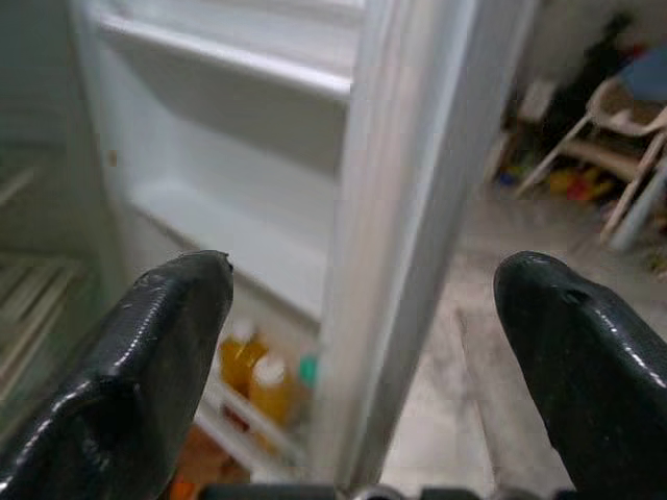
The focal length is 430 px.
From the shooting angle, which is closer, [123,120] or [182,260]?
[182,260]

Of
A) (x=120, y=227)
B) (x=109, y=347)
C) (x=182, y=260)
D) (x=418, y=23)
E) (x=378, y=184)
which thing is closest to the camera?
(x=109, y=347)

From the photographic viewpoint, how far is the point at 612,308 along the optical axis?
2.74 inches

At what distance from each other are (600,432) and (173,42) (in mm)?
411

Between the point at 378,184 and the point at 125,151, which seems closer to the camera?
the point at 378,184

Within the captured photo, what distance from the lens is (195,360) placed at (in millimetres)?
81

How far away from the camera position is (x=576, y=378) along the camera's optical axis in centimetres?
7.2

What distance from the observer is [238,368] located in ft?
1.77

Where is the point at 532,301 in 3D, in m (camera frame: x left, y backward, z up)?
(-0.040, -0.088, -0.011)

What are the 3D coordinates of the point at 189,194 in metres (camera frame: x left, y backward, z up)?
(0.186, -0.538, 0.069)

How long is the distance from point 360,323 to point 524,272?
0.844 ft

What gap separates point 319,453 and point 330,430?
43mm

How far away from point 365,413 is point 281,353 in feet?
0.56

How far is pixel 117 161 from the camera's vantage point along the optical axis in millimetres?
512

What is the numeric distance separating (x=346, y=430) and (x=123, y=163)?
0.40 m

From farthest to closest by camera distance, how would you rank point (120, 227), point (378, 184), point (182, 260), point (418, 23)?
1. point (120, 227)
2. point (378, 184)
3. point (418, 23)
4. point (182, 260)

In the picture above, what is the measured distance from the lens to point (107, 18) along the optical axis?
42.9cm

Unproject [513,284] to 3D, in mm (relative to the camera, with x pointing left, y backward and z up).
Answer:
(-40, -96, -8)

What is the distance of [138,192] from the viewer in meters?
0.54

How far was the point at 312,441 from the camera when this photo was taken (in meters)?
0.45

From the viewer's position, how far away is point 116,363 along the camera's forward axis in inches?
2.31

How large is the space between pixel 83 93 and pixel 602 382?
55.9 cm

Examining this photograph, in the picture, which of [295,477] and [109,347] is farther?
[295,477]
